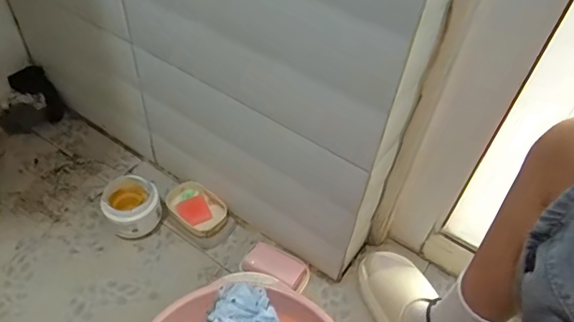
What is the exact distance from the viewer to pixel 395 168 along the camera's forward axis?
0.781 metres

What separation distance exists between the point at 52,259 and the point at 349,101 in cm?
62.4

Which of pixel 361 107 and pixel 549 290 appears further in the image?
pixel 361 107

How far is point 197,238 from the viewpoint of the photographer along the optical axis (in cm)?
87.1

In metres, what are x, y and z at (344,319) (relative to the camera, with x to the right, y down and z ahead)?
(0.098, 0.270, 0.782)

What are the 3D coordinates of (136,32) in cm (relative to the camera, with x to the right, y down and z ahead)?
(-24.4, -20.9, 74.8)

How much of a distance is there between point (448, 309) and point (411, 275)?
0.521 feet

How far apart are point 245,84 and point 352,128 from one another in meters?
0.172

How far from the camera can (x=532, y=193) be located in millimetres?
504

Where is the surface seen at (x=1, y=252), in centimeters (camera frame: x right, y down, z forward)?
(-51.8, 16.7, 83.6)

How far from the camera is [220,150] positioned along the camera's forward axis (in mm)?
817

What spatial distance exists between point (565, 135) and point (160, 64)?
593mm

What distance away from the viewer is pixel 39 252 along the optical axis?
0.842 metres

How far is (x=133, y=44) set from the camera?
2.549ft

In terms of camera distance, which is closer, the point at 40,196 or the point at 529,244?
the point at 529,244

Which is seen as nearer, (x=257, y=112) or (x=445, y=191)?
(x=257, y=112)

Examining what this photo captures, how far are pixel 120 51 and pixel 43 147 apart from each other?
1.208ft

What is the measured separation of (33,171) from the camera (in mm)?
975

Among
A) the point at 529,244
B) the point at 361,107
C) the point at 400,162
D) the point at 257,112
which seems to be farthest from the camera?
the point at 400,162

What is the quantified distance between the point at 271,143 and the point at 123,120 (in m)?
0.404

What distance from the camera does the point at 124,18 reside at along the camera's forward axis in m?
0.748

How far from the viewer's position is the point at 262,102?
2.162 ft

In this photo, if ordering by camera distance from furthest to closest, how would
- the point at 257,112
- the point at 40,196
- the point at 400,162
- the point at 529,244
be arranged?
the point at 40,196
the point at 400,162
the point at 257,112
the point at 529,244
